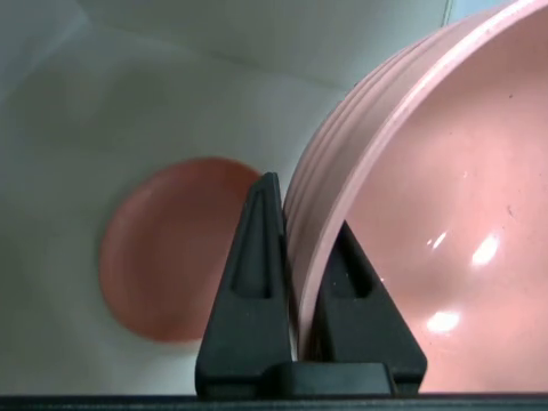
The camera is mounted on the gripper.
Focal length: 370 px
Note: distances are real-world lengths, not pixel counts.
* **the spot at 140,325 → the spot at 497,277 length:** 254 millimetres
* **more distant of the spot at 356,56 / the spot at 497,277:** The spot at 356,56
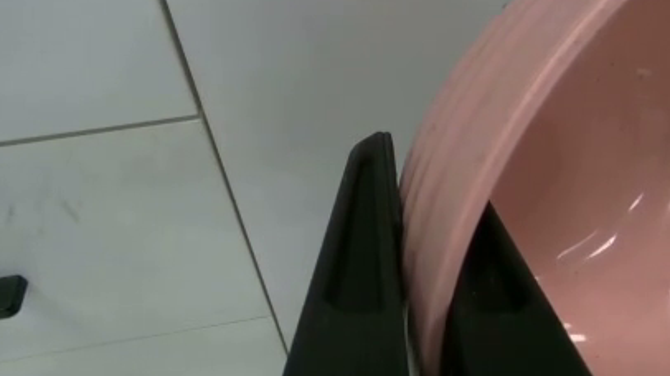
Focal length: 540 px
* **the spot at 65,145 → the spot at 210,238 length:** 84 millimetres
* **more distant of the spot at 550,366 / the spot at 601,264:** The spot at 601,264
